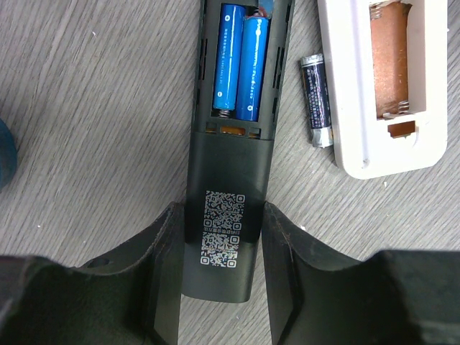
If this photo were flipped top-to-bottom, would the bright blue battery at pixel (256, 25) appear to the right or left of the blue mug?
Answer:
right
In a horizontally flipped copy of this image, which side of the bright blue battery at pixel (256, 25) would the blue mug be on, left or right?
Answer:
right
Using the usual image convention with the origin at the top-left corner, which has a smaller row index: the bright blue battery at pixel (256, 25) or the blue mug?
Answer:
the bright blue battery
